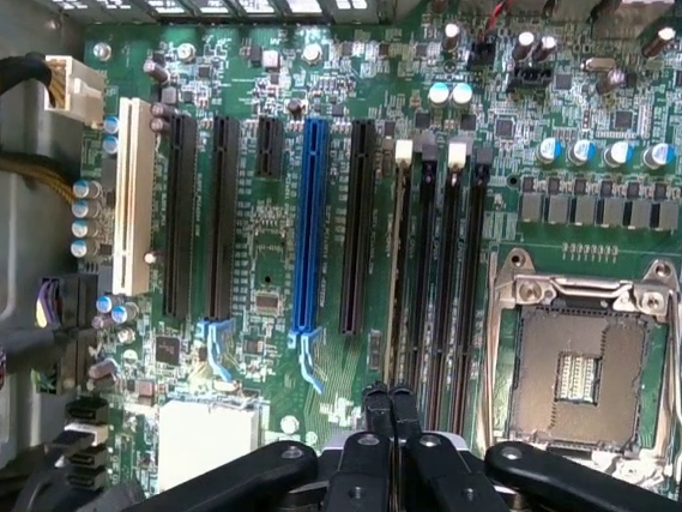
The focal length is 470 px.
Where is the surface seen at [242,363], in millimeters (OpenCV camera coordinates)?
(-45, 50, 217)

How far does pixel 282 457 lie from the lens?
0.324ft

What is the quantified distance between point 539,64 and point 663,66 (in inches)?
1.87

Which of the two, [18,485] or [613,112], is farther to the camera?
[18,485]

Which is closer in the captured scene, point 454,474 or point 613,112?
point 454,474

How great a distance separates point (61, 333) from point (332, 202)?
11.9 centimetres

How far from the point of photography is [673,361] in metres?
0.18

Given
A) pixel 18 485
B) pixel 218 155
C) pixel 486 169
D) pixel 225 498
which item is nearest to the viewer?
pixel 225 498

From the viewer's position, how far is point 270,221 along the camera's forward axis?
213 mm

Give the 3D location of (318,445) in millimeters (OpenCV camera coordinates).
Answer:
(-10, 86, 212)

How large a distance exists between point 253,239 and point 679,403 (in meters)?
0.19

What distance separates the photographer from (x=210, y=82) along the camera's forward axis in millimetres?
215

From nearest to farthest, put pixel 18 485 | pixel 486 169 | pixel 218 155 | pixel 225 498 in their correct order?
pixel 225 498 → pixel 486 169 → pixel 218 155 → pixel 18 485

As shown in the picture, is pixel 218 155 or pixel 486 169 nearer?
pixel 486 169

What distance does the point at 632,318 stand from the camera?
0.18m

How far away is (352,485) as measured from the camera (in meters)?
0.09

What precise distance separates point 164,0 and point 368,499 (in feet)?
0.68

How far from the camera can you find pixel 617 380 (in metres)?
0.19

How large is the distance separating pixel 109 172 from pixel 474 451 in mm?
206

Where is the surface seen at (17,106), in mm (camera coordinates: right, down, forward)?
(-137, -63, 202)

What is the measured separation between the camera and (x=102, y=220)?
8.87 inches

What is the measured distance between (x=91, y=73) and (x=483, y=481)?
22.5 centimetres

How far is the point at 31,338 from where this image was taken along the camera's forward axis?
6.50 inches
